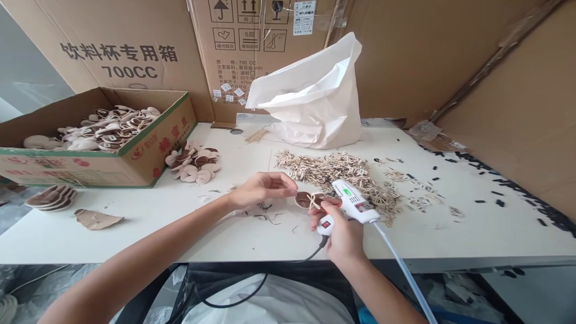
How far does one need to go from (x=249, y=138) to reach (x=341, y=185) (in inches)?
15.17

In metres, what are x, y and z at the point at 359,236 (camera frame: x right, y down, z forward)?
(0.117, 0.165, 0.330)

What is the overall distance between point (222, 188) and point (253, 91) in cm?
38.8

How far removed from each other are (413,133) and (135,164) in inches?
37.69

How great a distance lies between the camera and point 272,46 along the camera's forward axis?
0.458 meters

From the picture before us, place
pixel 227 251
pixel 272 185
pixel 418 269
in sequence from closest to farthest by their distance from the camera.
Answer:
pixel 227 251 → pixel 272 185 → pixel 418 269

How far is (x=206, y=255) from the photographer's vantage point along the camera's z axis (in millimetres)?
316

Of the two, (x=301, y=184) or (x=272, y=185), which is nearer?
(x=272, y=185)

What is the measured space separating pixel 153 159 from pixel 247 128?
372 millimetres

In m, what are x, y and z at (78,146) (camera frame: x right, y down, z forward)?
(-0.463, -0.044, 0.320)

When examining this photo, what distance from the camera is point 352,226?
32.6 cm

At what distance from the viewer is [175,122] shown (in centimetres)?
46.3

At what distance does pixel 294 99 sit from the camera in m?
0.411

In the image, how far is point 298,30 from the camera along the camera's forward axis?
43.0cm

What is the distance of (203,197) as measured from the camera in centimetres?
40.2

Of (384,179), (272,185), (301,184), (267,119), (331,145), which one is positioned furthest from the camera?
(267,119)

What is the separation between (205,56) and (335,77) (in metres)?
0.404

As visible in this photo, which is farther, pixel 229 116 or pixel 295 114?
pixel 229 116

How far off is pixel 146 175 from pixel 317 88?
47.0 centimetres

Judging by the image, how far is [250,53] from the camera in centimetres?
47.0

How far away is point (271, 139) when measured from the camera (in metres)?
0.630

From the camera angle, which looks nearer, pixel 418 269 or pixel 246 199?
pixel 246 199

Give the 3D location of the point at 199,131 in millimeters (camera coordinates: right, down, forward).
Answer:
(-339, -153, 616)
